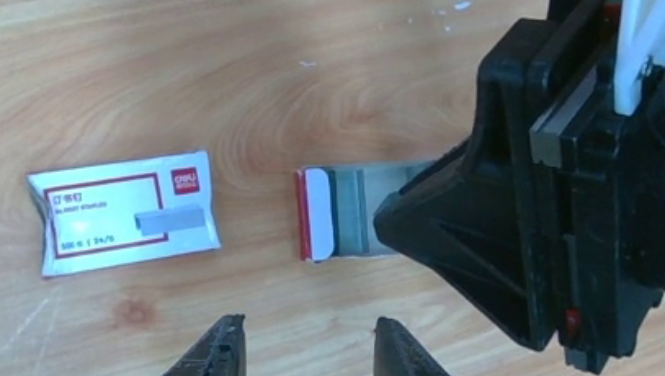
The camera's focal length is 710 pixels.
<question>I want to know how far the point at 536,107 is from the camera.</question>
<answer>approximately 154 mm</answer>
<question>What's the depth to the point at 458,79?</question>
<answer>approximately 325 mm</answer>
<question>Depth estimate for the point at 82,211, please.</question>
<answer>approximately 262 mm</answer>
